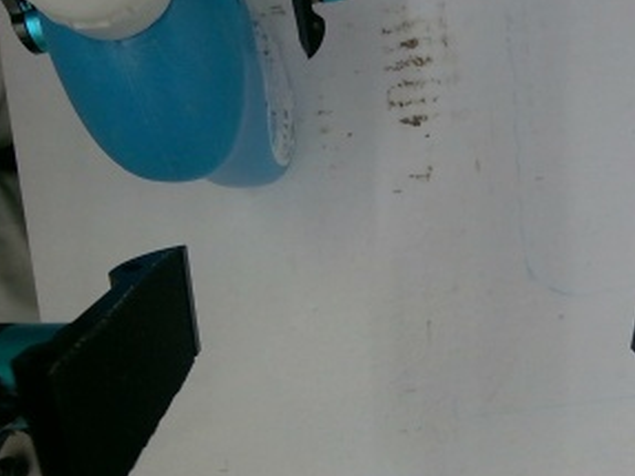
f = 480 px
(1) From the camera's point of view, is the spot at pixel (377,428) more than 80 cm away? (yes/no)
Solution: no
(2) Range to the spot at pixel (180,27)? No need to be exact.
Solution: 12 cm.
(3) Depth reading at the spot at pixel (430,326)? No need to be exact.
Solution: Estimated at 30 cm.
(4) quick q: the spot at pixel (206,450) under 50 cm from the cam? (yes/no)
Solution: yes
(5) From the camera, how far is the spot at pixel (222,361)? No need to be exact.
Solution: Depth: 31 cm.
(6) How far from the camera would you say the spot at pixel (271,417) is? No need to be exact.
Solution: 31 cm or so.
